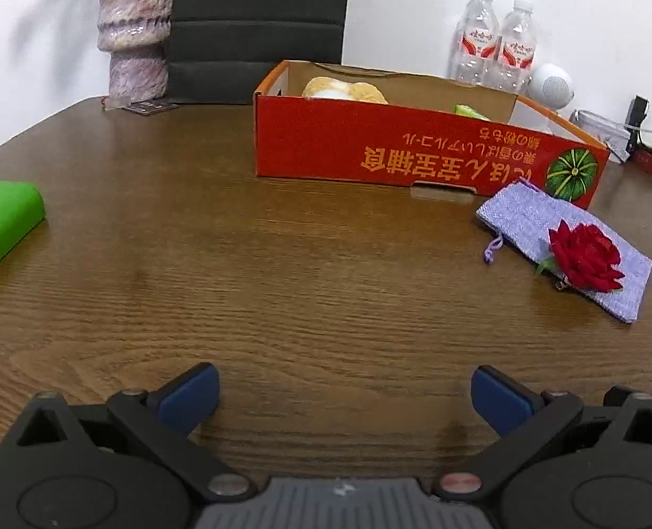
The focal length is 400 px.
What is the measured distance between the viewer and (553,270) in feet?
0.74

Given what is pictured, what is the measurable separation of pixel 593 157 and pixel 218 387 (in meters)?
0.36

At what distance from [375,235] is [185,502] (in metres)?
0.22

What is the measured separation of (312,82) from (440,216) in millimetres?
235

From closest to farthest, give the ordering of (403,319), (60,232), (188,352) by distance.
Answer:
(188,352) → (403,319) → (60,232)

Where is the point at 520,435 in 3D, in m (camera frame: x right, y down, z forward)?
(0.041, 0.036, 0.071)

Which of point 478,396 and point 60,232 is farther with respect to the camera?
point 60,232

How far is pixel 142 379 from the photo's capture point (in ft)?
0.51

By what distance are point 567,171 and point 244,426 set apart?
338 millimetres

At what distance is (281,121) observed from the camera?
291 millimetres

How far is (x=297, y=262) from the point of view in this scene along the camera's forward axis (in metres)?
0.23

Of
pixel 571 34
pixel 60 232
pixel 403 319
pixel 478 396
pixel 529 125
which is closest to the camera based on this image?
pixel 478 396

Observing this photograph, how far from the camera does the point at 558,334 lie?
19.4cm

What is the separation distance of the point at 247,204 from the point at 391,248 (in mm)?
110

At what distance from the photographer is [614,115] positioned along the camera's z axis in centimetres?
58.2

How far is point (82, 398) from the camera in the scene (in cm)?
14.1

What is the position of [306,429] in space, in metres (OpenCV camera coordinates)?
(-0.008, 0.064, 0.144)

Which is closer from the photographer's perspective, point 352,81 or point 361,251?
point 361,251

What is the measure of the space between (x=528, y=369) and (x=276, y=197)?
0.21 metres

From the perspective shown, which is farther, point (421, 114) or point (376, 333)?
point (421, 114)

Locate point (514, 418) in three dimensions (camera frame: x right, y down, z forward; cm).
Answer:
(5.6, 4.6, 10.2)

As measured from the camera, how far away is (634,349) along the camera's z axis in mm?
184

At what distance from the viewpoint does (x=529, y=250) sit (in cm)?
25.0
